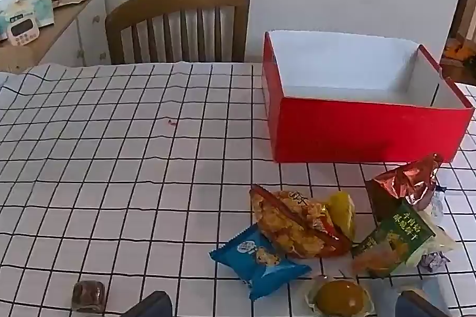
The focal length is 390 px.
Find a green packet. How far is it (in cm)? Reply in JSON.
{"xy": [400, 234], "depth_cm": 41.0}
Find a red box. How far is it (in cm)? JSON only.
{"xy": [394, 117], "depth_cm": 49.3}
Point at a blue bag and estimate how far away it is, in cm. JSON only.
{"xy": [249, 254], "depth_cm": 39.1}
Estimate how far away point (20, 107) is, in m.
0.595
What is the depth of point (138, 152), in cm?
53.5
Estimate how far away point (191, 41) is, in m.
1.154
